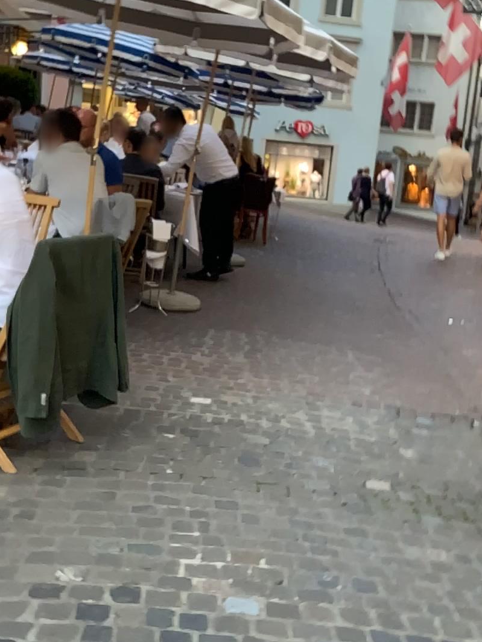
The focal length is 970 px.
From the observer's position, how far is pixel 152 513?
338 centimetres

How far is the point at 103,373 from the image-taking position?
4067 millimetres

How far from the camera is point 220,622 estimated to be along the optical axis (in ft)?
8.89

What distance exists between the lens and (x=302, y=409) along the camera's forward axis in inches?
192

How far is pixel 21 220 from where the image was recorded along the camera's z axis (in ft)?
12.7

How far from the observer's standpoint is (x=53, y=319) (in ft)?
12.2

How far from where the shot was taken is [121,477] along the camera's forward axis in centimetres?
367

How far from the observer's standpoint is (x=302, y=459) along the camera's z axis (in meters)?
4.16
